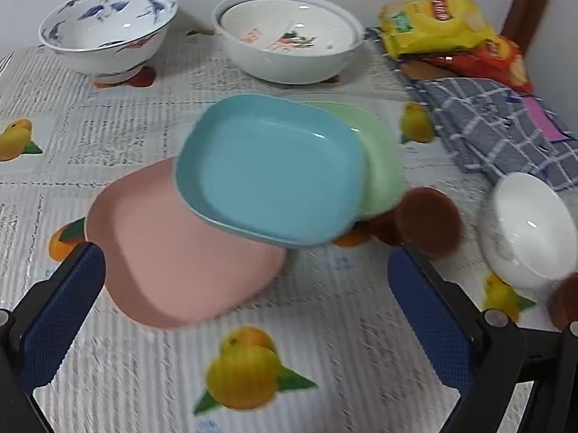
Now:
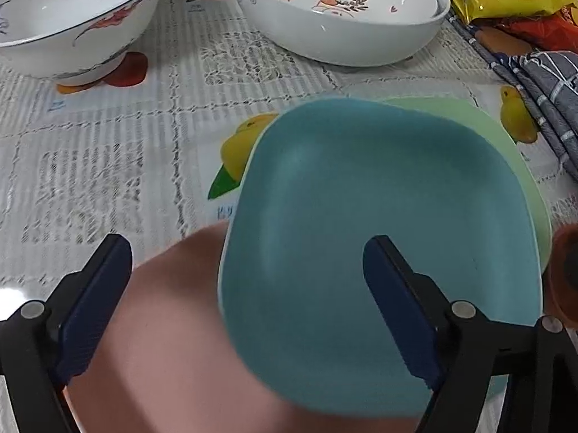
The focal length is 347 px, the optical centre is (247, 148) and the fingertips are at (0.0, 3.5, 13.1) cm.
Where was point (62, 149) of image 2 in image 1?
[96, 119]
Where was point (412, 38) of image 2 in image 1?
[326, 65]
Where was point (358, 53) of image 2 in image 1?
[289, 75]
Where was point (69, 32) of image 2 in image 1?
[108, 48]
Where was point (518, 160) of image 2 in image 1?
[390, 146]
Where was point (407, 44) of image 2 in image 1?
[324, 69]
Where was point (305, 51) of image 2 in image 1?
[255, 73]
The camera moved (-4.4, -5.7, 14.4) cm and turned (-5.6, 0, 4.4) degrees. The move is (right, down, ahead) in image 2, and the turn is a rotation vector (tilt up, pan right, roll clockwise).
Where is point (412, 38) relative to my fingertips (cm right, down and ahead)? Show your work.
In image 1: (326, 65)
Lens distortion: too large to triangulate
Estimated depth ≈ 22.6 cm
Right of the camera ≈ 12.1 cm
Down from the camera ≈ -8.1 cm
Offset = (right, down, depth) - fingertips = (12.1, -8.1, 22.6) - (0.0, 3.5, 13.1) = (12.1, -11.6, 9.5) cm
Between the fingers? no
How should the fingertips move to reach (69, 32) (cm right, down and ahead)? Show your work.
In image 1: (108, 48)
Lens distortion: too large to triangulate
Estimated depth ≈ 18.3 cm
Right of the camera ≈ -10.9 cm
Down from the camera ≈ -7.1 cm
Offset = (right, down, depth) - fingertips = (-10.9, -7.1, 18.3) - (0.0, 3.5, 13.1) = (-10.9, -10.6, 5.2) cm
Between the fingers? no
